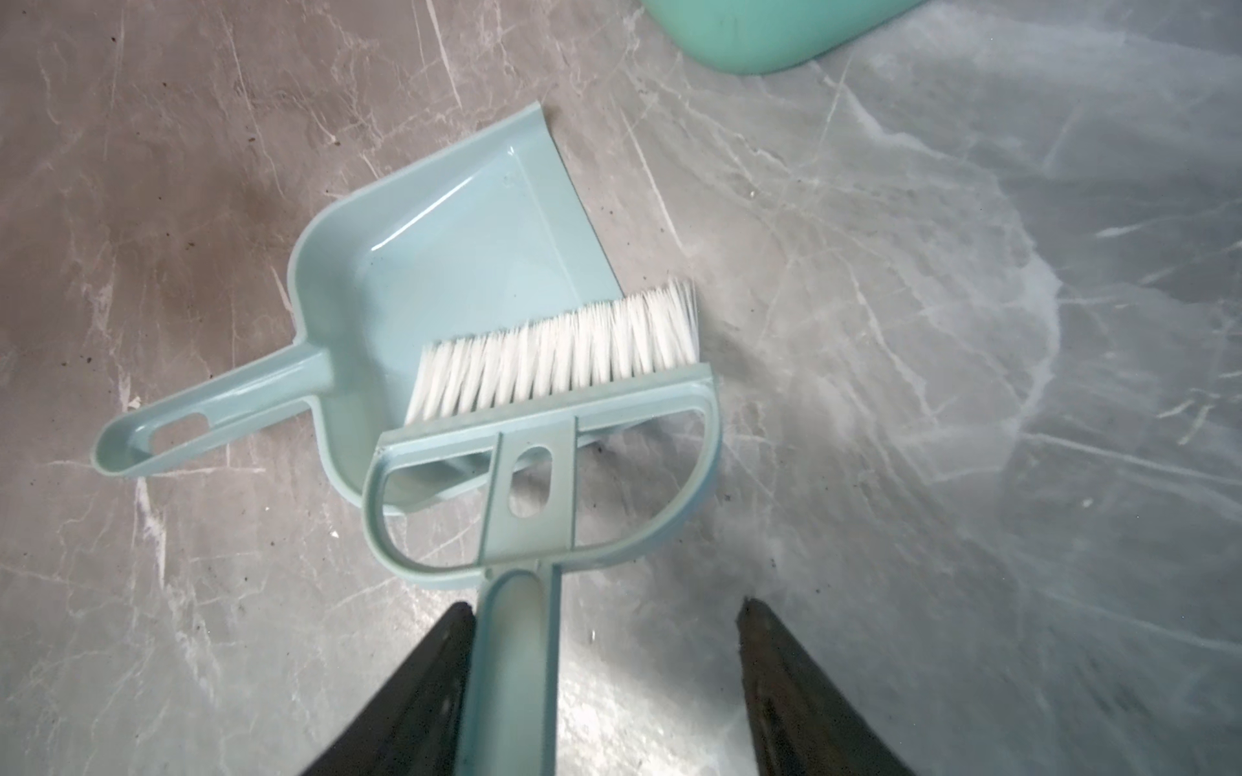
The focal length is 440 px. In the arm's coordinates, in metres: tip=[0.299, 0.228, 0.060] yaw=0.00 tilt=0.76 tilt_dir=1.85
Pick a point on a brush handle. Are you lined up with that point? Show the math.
Brush handle: at (515, 665)
Spot straight below the gripper: (600, 623)
Gap right in the picture ≈ -0.010 m
Gap up in the picture ≈ -0.002 m
Picture right, in the arm's axes = (cos(yaw), sin(yaw)) = (cos(0.00), sin(0.00)) = (1.000, 0.000)
Picture up, in the arm's axes = (-sin(yaw), cos(yaw)) = (0.000, 1.000)
Move = gap right × picture right + gap up × picture up = -0.010 × (1.000, 0.000) + (-0.002) × (0.000, 1.000) = (-0.010, -0.002) m
Target = tip + move = (0.299, 0.228) + (-0.010, -0.002) = (0.289, 0.226) m
Length of the move = √((-0.010)² + (-0.002)²) = 0.010 m
Lined up (within 0.02 m)? 0.010 < 0.02, so yes
